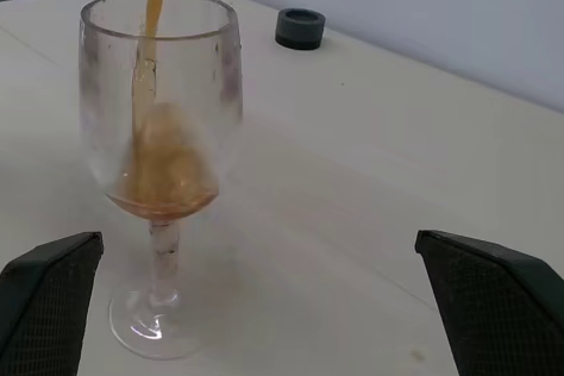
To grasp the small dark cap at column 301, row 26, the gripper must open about 6.3 centimetres.
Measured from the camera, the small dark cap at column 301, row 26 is 62.0 centimetres away.
